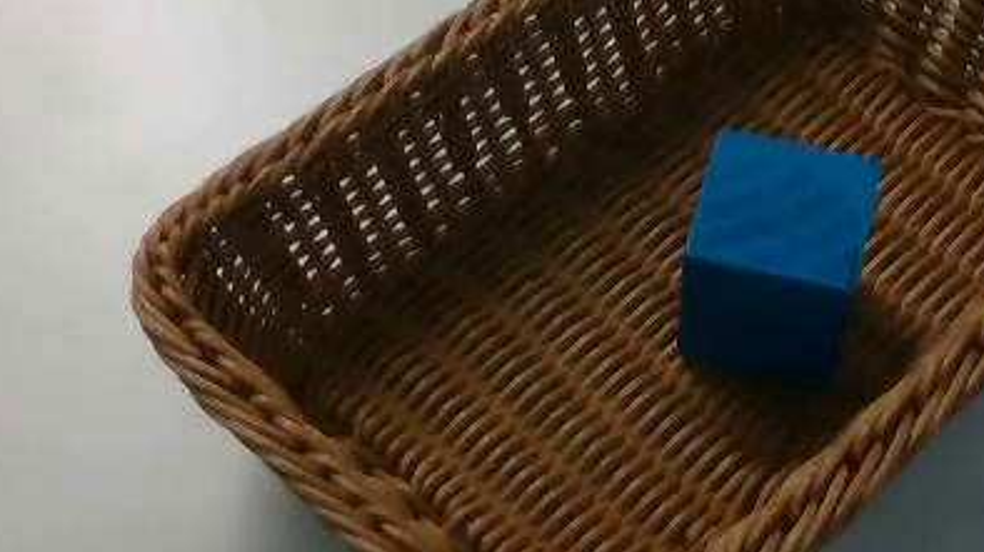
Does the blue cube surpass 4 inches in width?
no
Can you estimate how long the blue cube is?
around 2.7 inches
